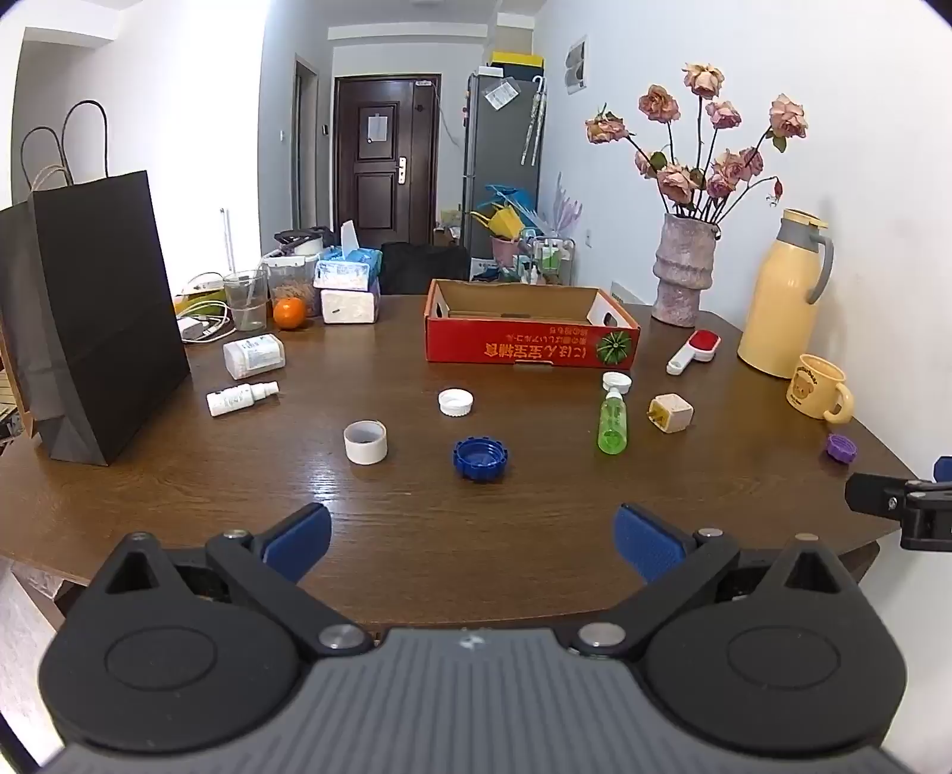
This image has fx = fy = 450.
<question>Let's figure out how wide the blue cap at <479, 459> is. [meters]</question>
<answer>Around 0.054 m across.</answer>
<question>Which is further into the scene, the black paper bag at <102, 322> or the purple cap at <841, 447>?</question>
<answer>Farther: the purple cap</answer>
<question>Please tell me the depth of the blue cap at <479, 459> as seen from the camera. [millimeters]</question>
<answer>The depth is 448 mm.</answer>
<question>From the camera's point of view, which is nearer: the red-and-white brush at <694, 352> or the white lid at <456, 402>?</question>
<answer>The white lid is in front.</answer>
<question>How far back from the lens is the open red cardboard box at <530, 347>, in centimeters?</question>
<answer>65.3 cm or so.</answer>
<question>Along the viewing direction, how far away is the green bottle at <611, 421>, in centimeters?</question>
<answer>Approximately 49.2 cm.</answer>
